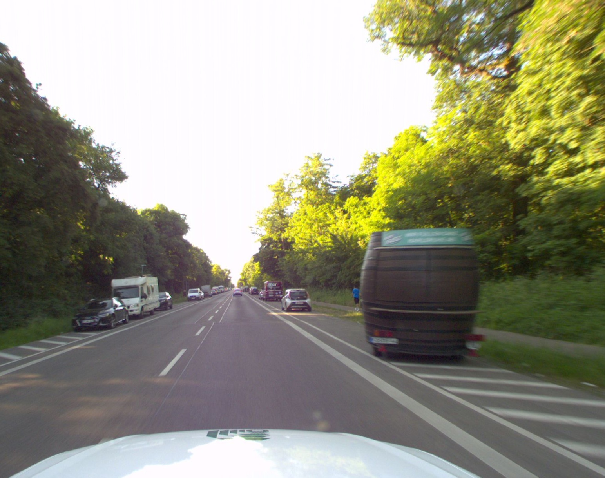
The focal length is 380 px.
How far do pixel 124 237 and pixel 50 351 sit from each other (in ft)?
77.8

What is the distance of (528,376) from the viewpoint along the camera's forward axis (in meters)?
6.98

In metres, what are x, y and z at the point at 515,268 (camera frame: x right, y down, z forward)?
(11.59, 1.83, 23.91)

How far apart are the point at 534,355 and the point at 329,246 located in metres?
30.1

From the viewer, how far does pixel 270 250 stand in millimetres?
77057

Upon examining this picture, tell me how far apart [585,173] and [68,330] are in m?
22.2

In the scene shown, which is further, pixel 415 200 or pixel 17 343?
pixel 415 200

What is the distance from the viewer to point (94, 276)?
35.5m

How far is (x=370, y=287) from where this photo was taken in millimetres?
8300

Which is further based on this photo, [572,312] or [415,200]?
[415,200]

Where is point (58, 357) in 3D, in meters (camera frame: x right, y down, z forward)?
(-6.21, 2.93, 8.47)

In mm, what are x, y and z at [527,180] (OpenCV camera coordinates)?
(11048, -2727, 22325)

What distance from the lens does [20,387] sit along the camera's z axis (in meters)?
5.46

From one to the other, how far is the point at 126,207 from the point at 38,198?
1783 cm

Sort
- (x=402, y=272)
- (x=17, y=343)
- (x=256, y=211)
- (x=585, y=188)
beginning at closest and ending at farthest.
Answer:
(x=402, y=272) < (x=17, y=343) < (x=585, y=188) < (x=256, y=211)

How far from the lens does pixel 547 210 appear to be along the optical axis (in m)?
19.7

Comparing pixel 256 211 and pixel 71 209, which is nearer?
pixel 71 209

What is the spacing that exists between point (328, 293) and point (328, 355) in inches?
1293

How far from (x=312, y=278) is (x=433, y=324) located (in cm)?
3780

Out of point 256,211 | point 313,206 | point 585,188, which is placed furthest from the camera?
point 256,211

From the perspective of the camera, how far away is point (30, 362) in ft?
25.9

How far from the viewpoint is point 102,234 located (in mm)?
28392

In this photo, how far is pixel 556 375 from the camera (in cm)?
721
